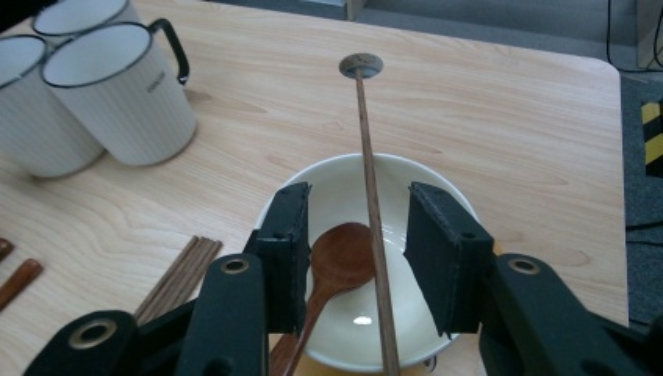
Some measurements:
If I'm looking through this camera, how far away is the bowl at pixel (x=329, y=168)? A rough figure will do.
Looks like 8 inches.

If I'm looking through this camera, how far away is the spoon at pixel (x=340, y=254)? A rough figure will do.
Looks like 8 inches.

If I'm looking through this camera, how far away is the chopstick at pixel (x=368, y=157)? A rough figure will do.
Looks like 8 inches.

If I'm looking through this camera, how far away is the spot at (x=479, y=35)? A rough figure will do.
Looks like 56 inches.

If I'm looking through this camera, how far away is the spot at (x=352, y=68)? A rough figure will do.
Looks like 15 inches.

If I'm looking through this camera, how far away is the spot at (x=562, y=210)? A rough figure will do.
Looks like 10 inches.

